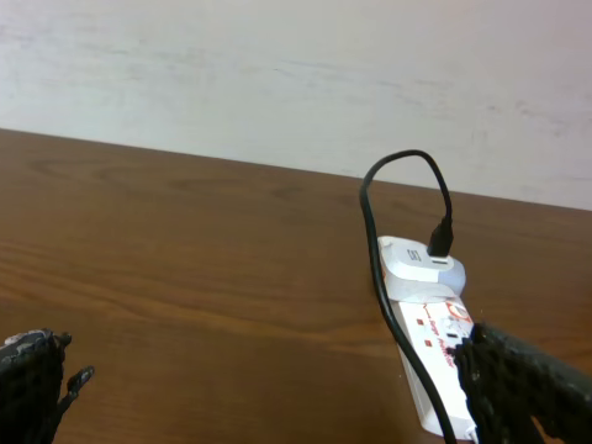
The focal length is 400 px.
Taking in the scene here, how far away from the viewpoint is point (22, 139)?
1.880 ft

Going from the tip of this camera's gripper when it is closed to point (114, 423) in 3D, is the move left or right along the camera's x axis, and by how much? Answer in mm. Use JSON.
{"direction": "left", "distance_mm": 103}

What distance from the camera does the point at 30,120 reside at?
0.580 m

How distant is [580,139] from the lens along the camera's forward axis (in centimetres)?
61.5

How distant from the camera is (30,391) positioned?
0.252ft

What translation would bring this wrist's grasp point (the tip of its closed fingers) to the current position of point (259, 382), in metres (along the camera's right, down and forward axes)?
(-0.016, 0.080, 0.188)

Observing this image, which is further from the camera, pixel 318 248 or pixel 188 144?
pixel 188 144

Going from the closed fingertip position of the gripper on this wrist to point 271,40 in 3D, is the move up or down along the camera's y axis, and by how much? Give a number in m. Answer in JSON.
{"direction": "up", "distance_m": 0.279}

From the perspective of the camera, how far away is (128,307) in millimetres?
321

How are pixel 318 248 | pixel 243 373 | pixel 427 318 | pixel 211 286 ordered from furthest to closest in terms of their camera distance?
pixel 318 248
pixel 211 286
pixel 427 318
pixel 243 373

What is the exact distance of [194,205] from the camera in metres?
0.480

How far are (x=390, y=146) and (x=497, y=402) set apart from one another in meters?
0.563

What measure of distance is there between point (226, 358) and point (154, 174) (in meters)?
0.324

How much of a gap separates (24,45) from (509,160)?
0.728 m

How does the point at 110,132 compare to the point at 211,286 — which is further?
the point at 110,132

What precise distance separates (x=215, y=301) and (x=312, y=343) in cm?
9.1

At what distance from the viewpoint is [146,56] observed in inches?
21.20

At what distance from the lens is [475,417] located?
0.088 m

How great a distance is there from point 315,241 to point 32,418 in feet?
1.250

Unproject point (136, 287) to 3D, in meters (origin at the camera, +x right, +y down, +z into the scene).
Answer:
(-0.142, 0.059, 0.342)

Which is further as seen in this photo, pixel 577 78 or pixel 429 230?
pixel 577 78

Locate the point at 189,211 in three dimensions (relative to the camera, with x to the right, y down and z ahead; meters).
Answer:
(-0.128, -0.013, 0.467)

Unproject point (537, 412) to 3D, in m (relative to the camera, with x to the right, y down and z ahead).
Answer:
(0.040, 0.032, 0.071)

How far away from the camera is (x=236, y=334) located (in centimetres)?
31.6

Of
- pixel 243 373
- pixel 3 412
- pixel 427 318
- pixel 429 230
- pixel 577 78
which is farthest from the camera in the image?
pixel 577 78

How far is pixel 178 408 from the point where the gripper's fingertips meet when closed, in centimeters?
19.4

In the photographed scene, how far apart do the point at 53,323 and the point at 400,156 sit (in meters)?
0.507
